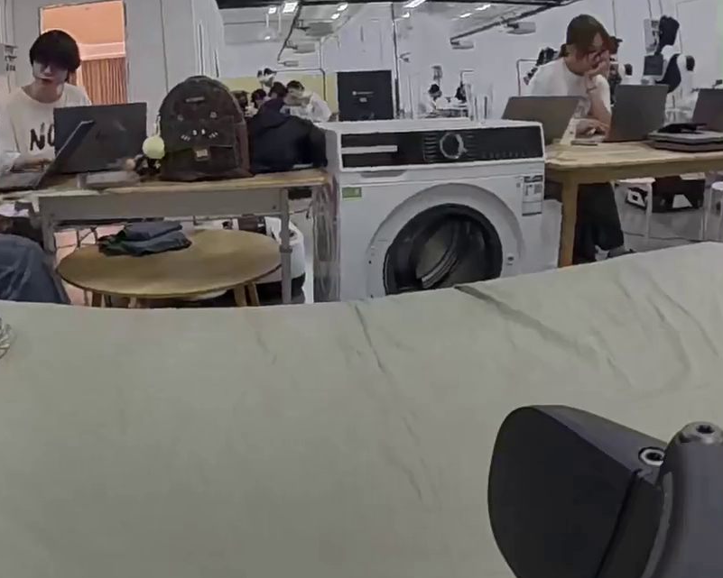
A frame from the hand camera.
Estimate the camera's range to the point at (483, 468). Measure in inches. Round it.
About 15 in
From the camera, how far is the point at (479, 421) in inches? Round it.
About 18 in
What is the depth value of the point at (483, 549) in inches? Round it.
About 13 in
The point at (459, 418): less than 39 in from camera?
Yes
